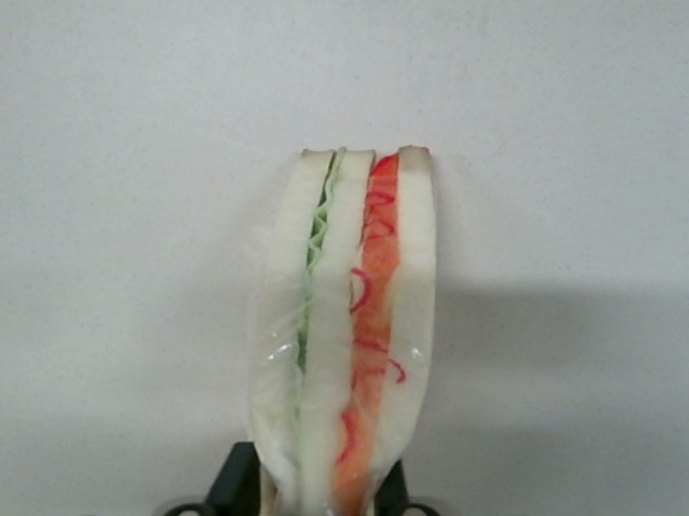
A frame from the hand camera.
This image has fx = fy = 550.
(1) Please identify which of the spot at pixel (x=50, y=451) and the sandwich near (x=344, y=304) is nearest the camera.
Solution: sandwich near (x=344, y=304)
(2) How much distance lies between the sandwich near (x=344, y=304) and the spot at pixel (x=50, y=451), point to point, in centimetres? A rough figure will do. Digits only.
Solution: 16
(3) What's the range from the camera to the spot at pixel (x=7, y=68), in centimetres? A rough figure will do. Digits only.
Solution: 21
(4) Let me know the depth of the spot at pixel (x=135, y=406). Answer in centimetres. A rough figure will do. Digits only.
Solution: 22
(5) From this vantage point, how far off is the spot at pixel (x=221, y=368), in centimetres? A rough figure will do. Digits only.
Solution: 22
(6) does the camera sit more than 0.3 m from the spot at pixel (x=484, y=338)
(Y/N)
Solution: N
